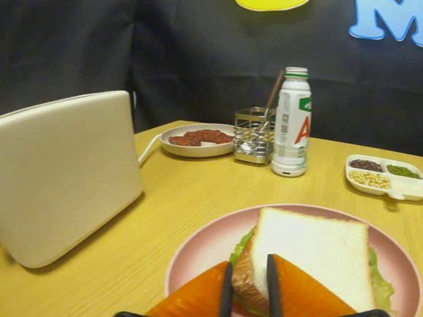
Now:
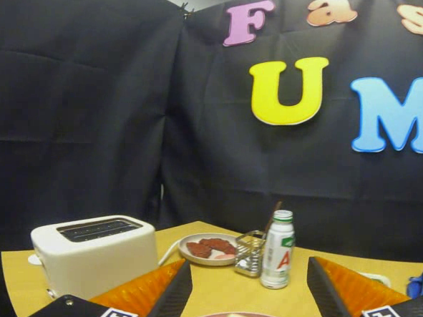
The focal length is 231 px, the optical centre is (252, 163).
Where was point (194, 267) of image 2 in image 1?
[183, 162]
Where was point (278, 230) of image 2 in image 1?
[294, 88]
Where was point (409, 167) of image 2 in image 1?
[411, 59]
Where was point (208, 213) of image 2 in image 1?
[190, 109]
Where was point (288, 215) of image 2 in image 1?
[303, 70]
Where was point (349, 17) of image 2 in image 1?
out of view
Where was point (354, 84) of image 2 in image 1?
out of view
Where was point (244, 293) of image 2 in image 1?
[256, 185]
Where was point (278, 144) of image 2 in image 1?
[266, 29]
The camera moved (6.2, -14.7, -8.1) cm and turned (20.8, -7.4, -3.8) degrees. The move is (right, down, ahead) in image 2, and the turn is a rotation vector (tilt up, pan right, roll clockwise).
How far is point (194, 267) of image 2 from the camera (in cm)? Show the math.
Same point in image 1: (183, 162)
Lens distortion: too large to triangulate
Depth ≈ 51.2 cm
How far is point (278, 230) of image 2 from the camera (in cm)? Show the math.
Same point in image 1: (294, 88)
Lens distortion: too large to triangulate
Depth ≈ 42.4 cm
